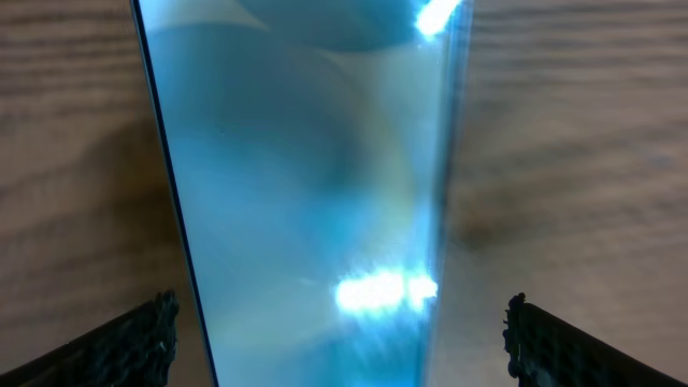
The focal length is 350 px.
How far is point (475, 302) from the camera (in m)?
0.12
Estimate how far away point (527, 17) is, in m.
0.09
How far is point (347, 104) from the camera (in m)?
0.09
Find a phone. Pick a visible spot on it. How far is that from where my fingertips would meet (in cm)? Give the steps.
Where the fingertips would meet: pixel (341, 317), depth ~ 9.5 cm
Phone: pixel (306, 86), depth ~ 9.0 cm
Ahead = object depth - fingertip depth = 9.0 - 9.5 = -0.5 cm
Right of the fingertips ~ -0.9 cm
Down from the fingertips ~ -6.2 cm
Distance = sqrt(ahead**2 + right**2 + down**2) = sqrt((-0.5)**2 + (-0.9)**2 + (-6.2)**2) = 6.3 cm
